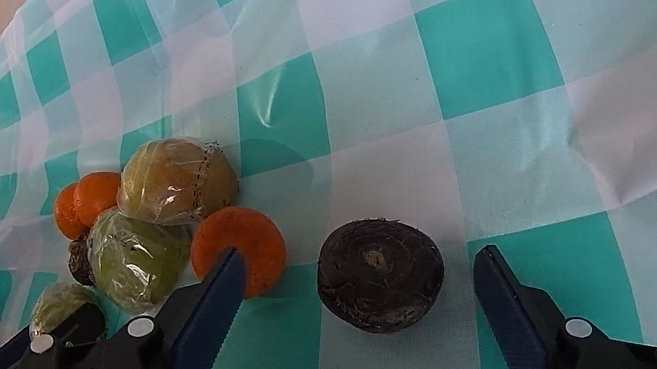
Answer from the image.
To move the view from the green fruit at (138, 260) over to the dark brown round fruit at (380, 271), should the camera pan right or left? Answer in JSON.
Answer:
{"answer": "right"}
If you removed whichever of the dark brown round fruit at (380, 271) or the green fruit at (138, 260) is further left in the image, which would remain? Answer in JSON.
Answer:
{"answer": "the dark brown round fruit"}
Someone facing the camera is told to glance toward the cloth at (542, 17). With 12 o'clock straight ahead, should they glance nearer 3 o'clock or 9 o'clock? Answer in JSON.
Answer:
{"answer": "9 o'clock"}
